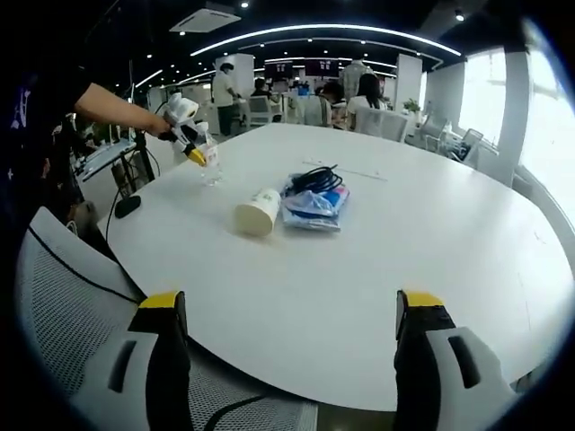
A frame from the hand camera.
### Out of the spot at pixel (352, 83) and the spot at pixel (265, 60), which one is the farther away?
the spot at pixel (265, 60)

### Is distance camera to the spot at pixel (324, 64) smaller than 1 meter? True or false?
false

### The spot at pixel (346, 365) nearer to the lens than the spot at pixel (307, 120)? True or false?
true

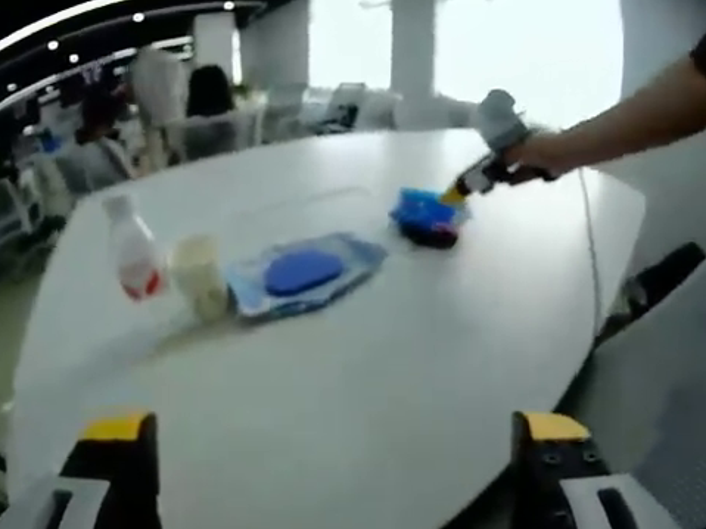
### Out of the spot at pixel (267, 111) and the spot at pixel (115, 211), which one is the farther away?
the spot at pixel (267, 111)

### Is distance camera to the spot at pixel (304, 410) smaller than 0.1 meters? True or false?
false

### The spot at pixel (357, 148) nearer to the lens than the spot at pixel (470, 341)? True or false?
false

